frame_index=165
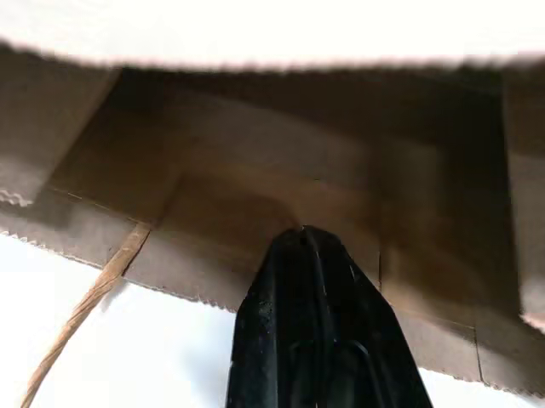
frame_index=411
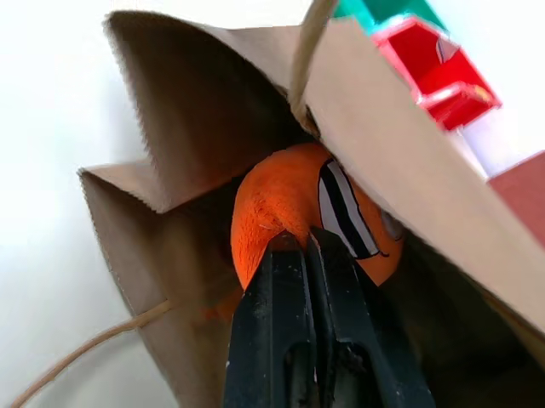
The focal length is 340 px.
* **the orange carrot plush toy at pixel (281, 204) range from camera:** 10.1 centimetres.
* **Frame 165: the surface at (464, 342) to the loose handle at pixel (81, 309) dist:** 10.5 centimetres.
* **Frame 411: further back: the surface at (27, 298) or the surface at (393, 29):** The surface at (393, 29).
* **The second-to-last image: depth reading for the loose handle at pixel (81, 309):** 8.9 centimetres.
